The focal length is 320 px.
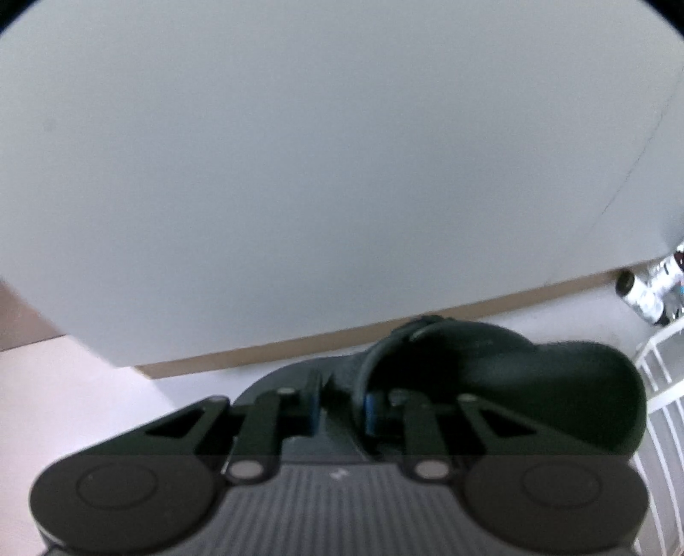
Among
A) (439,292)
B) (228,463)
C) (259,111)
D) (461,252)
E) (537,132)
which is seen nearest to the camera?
(228,463)

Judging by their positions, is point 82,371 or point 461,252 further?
point 82,371

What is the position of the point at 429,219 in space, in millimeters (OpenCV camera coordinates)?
(56, -50, 184)

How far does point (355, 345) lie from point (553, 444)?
0.316m

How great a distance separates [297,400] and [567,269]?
0.354m

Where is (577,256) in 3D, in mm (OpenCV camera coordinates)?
(268, -50, 276)

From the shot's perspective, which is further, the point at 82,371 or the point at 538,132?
the point at 82,371

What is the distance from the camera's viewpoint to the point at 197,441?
0.071 meters

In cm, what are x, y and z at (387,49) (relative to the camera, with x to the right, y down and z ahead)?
(1.9, -9.5, 9.0)

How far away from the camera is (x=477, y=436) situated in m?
0.072

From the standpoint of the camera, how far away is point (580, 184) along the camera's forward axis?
0.172 m

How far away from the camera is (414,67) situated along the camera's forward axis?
0.098m

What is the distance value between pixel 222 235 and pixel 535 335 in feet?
1.427

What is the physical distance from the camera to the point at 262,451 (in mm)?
68

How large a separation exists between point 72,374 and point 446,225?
53.3 cm

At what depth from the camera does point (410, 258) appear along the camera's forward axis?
218 mm

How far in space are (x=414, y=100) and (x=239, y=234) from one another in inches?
4.37

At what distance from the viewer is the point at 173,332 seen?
23.7 centimetres

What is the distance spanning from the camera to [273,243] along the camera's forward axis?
0.575 ft

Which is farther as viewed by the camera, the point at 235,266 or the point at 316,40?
the point at 235,266

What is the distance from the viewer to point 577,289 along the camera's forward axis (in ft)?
1.364

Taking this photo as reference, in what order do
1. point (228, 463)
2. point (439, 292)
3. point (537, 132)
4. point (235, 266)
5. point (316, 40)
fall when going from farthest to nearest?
point (439, 292)
point (235, 266)
point (537, 132)
point (316, 40)
point (228, 463)

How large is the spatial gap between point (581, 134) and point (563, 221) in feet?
0.321
